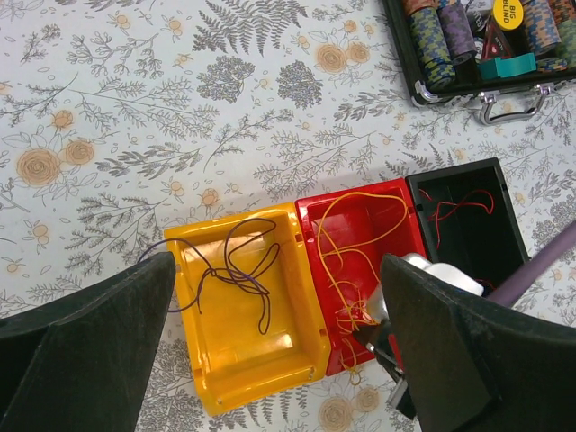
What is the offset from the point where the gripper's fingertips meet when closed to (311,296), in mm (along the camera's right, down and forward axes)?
(30, 52, 172)

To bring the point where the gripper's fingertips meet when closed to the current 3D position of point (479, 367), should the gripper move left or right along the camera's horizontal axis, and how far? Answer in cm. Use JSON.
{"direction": "right", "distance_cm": 4.5}

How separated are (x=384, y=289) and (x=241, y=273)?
9.77 inches

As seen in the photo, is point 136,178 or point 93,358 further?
point 136,178

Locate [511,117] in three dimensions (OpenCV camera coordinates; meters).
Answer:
(0.324, -0.143, 0.491)

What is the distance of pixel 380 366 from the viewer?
407 millimetres

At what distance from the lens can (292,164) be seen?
418 mm

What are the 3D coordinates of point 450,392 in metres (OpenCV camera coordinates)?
(0.044, 0.045, 0.090)

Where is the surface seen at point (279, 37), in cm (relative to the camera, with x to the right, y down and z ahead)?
(-0.2, -22.7, 43.8)

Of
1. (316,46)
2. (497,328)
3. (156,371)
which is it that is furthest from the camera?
(316,46)

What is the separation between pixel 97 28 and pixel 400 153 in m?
0.39

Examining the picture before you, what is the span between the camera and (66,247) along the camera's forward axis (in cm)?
35.2

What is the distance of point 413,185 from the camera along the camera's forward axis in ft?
1.18

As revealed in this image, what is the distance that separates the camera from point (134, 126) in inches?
15.11

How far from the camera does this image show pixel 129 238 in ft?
1.20

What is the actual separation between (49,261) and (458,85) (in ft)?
1.67

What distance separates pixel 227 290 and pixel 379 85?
0.32m

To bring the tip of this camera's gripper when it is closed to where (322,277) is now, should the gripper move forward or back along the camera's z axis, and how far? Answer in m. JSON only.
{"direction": "forward", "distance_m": 0.176}

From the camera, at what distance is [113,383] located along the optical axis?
0.10 meters

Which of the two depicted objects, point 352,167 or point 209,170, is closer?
point 209,170

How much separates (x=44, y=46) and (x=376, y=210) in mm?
405

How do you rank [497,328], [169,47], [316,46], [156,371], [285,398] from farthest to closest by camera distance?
[316,46] > [169,47] > [285,398] > [156,371] > [497,328]

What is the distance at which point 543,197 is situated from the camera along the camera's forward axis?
494 millimetres

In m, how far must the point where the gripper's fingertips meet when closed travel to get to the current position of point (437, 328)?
0.07

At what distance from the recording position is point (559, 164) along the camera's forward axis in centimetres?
50.9

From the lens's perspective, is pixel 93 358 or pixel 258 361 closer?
pixel 93 358

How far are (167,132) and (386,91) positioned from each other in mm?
283
